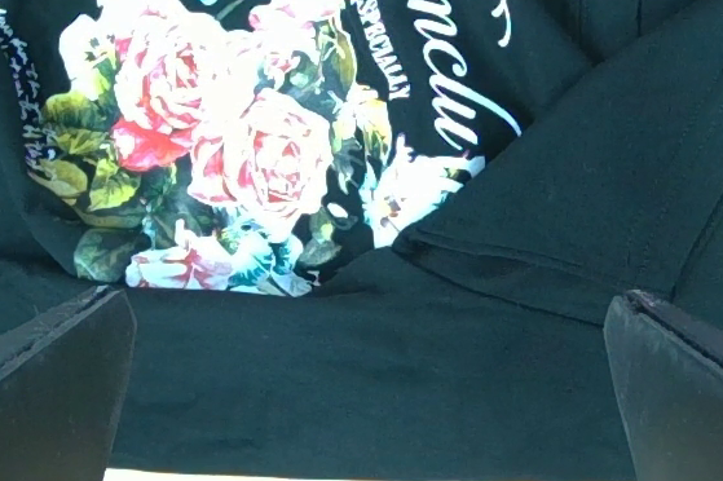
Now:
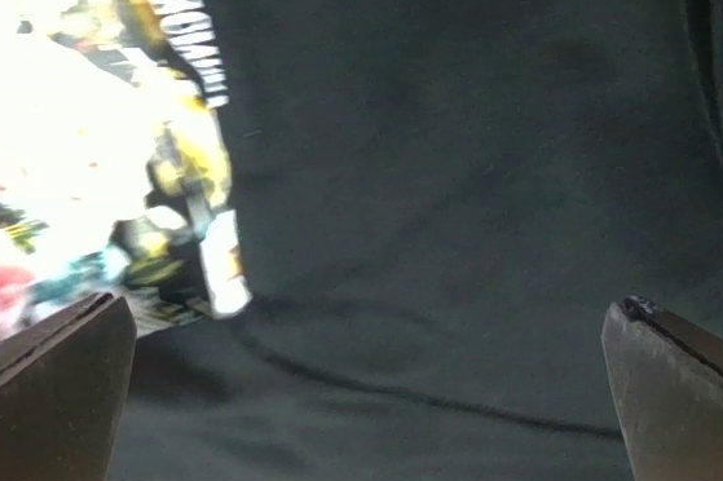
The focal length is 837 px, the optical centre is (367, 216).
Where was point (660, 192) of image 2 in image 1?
[662, 117]
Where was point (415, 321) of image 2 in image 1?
[513, 224]
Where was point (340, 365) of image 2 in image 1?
[460, 274]
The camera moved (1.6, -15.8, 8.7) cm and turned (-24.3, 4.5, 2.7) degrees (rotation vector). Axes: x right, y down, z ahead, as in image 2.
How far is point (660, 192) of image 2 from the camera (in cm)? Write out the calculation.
Match in image 1: (662, 117)
Lens distortion: small
With the camera's turn undone = (662, 117) rotated by (24.3, -4.5, -2.7) degrees = (615, -295)
Shift in y = -295 - 192 = -487 px
Pixels from centre = -295 - 216 = -511 px
Depth = (focal length · move down - pixels from centre · move ahead) / shift = (837 · (-15.8) - (-511) · 8.7) / (-487) = (-13224.6 - (-4445.7)) / (-487) = -8778.9 / (-487) = 18.0 cm
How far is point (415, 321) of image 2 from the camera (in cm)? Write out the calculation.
Match in image 1: (513, 224)
Lens distortion: small
With the camera's turn undone = (513, 224) rotated by (24.3, -4.5, -2.7) degrees = (447, -157)
Shift in y = -157 - 321 = -478 px
Pixels from centre = -157 - 216 = -373 px
Depth = (focal length · move down - pixels from centre · move ahead) / shift = (837 · (-15.8) - (-373) · 8.7) / (-478) = (-13224.6 - (-3245.1)) / (-478) = -9979.5 / (-478) = 20.9 cm
